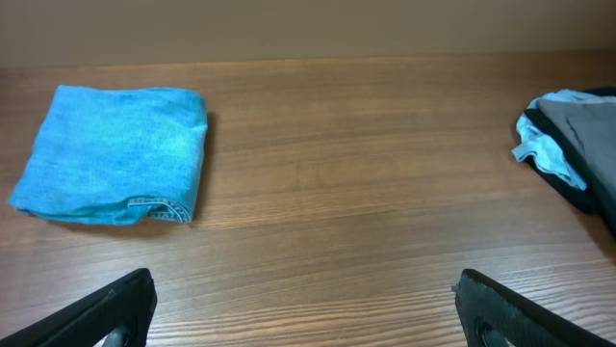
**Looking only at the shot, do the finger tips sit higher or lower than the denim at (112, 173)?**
The finger tips are lower in the shot.

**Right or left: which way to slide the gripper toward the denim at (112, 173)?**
I'm going with left.

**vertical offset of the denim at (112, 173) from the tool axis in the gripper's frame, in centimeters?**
Go 11.9 cm down.

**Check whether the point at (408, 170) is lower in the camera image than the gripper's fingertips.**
No.

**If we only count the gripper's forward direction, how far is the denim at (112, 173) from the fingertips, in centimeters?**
Estimated 32.0 cm.

